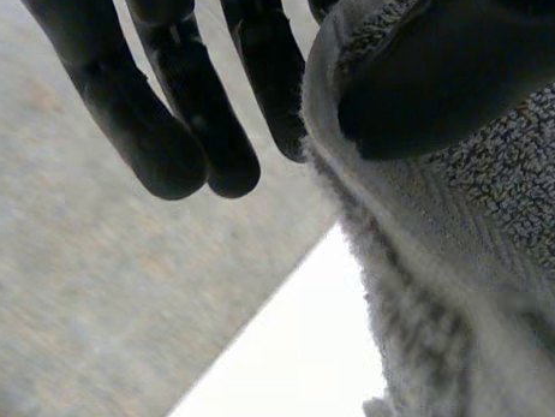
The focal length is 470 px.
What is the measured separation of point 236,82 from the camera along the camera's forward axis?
65.7 cm

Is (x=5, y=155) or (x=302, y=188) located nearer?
(x=5, y=155)

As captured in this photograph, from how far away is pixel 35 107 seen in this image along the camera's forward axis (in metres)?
0.593

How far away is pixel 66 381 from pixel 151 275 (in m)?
0.169

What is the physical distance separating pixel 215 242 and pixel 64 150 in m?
0.225

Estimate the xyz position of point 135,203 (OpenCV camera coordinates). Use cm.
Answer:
(-18.6, -0.7, 63.2)

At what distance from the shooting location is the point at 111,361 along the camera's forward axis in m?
0.635

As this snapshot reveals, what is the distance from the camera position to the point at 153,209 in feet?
2.094

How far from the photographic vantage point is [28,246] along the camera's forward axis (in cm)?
60.2

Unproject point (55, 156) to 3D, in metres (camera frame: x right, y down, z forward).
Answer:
(-0.276, -0.065, 0.603)

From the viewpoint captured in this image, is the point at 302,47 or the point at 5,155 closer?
the point at 5,155

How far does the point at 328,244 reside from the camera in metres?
0.666

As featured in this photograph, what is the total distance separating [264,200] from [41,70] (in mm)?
327

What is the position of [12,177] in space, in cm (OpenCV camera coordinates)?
(-32.3, -3.8, 59.2)

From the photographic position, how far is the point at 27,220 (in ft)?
1.966

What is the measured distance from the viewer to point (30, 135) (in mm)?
594

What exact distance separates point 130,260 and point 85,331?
106 mm

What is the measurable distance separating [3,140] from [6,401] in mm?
324

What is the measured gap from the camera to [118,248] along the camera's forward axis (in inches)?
24.79

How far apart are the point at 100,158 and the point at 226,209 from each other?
176 mm

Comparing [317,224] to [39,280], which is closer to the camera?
[39,280]
